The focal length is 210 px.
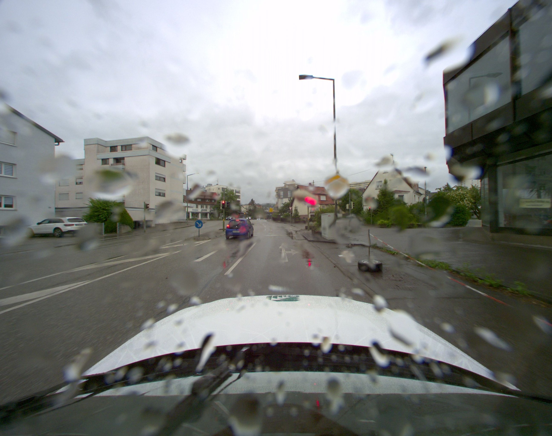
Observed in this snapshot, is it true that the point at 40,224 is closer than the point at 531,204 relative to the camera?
No

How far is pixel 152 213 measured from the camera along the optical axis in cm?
2742

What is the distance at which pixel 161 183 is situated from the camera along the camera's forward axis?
37847mm

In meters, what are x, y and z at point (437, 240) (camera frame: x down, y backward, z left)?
(1.03, -9.23, -7.04)

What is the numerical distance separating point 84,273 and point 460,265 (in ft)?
31.1

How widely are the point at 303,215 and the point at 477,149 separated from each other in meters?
42.5

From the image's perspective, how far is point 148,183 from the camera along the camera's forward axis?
35.1 m

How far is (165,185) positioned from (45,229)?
2307 cm

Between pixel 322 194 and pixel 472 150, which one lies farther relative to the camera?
pixel 322 194

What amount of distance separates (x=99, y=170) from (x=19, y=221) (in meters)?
23.9

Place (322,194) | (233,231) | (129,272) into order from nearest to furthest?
(129,272) < (233,231) < (322,194)

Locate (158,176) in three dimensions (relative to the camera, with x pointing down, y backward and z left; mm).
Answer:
(-7219, -37264, 21969)

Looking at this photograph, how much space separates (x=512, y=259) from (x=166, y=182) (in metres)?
44.2

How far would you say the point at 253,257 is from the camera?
7.74m

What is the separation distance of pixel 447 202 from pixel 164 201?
154ft

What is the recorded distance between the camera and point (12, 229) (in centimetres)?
1693

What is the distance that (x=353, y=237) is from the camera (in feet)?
40.5

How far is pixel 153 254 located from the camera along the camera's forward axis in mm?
8481

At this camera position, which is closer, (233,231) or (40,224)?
(233,231)

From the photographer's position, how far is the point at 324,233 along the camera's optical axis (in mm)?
12927

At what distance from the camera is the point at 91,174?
37370mm

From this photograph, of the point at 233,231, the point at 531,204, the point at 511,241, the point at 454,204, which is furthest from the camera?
the point at 454,204

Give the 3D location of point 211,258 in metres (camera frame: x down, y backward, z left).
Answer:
(1.54, -7.78, 2.56)
